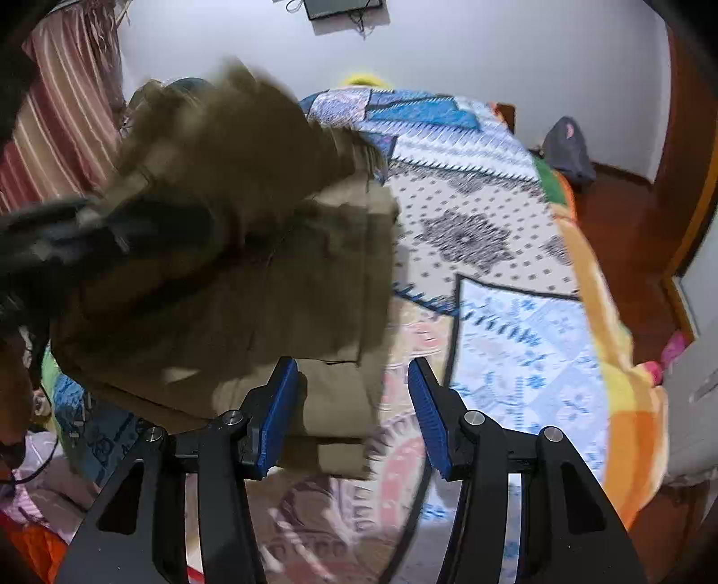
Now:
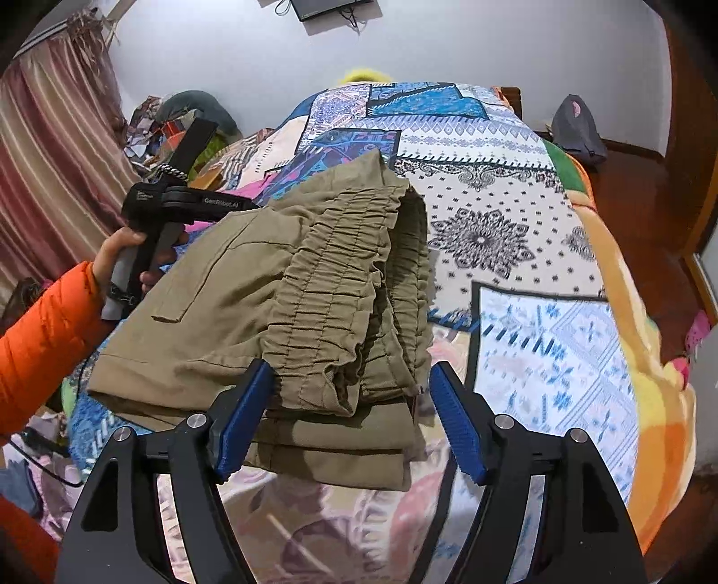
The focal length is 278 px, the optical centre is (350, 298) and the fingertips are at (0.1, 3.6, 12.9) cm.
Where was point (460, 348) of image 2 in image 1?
[442, 328]
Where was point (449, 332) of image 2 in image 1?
[433, 314]
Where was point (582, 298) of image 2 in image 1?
[557, 296]
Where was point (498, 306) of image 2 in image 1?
[478, 297]
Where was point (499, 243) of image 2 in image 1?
[482, 243]
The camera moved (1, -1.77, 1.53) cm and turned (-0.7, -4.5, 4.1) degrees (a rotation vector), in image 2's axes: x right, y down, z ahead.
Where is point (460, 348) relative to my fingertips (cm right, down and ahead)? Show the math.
In image 1: (442, 328)
Lens distortion: too large to triangulate
Depth ≈ 15.9 cm
Right of the camera ≈ 6.7 cm
Down from the camera ≈ 3.1 cm
From the fingertips = (right, down, depth) − fingertips = (6.7, 3.1, 15.9) − (0.1, 3.6, 12.9) = (6.6, -0.5, 3.0) cm
Between the fingers? no
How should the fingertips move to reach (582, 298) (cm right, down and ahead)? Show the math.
In image 1: (557, 296)
Lens distortion: too large to triangulate
Depth ≈ 16.7 cm
Right of the camera ≈ 18.8 cm
Down from the camera ≈ 0.0 cm
From the fingertips = (right, down, depth) − fingertips = (18.8, 0.0, 16.7) − (0.1, 3.6, 12.9) = (18.7, -3.6, 3.8) cm
Between the fingers? no
